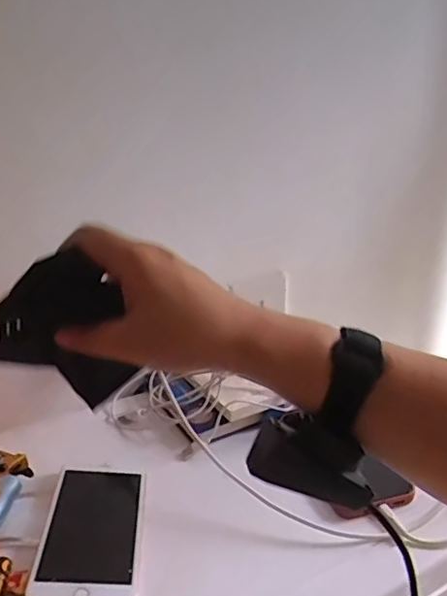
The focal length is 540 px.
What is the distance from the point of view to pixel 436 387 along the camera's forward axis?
0.289m

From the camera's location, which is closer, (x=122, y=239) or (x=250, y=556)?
(x=122, y=239)

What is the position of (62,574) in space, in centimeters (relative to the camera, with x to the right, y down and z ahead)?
(-11.7, 20.0, 38.1)

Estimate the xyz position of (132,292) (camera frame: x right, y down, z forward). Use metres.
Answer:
(-0.051, -0.003, 0.304)

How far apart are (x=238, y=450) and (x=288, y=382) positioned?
275 millimetres

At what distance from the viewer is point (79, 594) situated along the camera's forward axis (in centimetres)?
36.8

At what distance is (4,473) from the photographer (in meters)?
0.468

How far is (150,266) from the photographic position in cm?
30.0

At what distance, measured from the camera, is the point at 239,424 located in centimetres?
54.8

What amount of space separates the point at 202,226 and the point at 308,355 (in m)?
1.435

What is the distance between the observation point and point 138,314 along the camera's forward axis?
0.305 metres

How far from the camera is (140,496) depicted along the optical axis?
472 mm

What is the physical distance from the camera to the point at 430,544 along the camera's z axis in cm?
41.5

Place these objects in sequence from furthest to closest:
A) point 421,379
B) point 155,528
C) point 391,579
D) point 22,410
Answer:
point 22,410 → point 155,528 → point 391,579 → point 421,379

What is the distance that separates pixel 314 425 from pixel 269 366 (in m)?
0.041

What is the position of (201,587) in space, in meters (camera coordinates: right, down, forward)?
(-0.017, 0.216, 0.391)

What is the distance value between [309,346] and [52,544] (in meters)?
0.265

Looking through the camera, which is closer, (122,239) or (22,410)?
(122,239)

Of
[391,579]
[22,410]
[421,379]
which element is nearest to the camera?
[421,379]

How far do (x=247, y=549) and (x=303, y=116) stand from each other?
3.343 ft

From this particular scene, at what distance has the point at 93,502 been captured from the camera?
0.452 meters

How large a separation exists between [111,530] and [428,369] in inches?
11.07

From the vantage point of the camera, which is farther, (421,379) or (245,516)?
(245,516)
